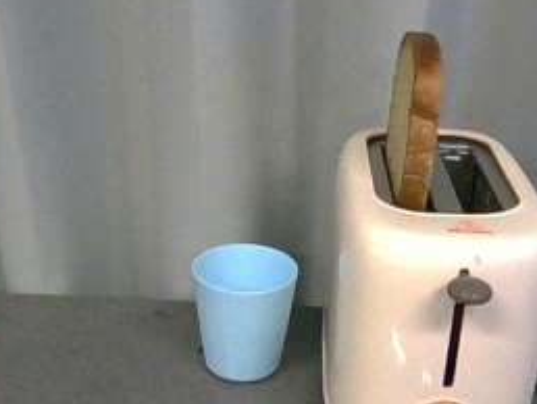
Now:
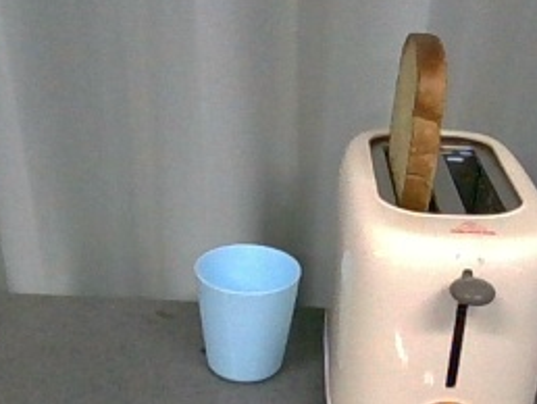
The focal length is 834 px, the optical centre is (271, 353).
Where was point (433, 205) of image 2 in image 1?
[431, 204]
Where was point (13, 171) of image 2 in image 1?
[10, 171]
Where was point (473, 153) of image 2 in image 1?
[470, 151]
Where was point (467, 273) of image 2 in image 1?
[464, 272]
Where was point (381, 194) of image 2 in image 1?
[378, 193]
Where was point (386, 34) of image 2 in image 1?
[383, 32]
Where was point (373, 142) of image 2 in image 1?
[370, 141]
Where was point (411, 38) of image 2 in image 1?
[407, 37]
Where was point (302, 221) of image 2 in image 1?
[300, 220]
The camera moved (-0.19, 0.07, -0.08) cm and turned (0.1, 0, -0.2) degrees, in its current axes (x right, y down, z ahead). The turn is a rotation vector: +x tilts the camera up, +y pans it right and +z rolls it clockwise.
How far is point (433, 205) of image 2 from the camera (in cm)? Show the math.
Same point in image 1: (431, 204)
Lens distortion: small
With the camera's turn undone = (431, 204) rotated by (-0.1, 0, 0.2) degrees = (431, 206)
Parallax in x = 431 - 433 = -2 px, too small to triangulate
Depth ≈ 53.6 cm
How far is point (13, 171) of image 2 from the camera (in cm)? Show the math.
Same point in image 1: (10, 171)
Lens distortion: small
With the camera's turn undone = (10, 171) rotated by (-0.1, 0, 0.2) degrees = (11, 172)
Parallax in x = 11 - 13 = -2 px, too small to triangulate
Depth ≈ 67.2 cm
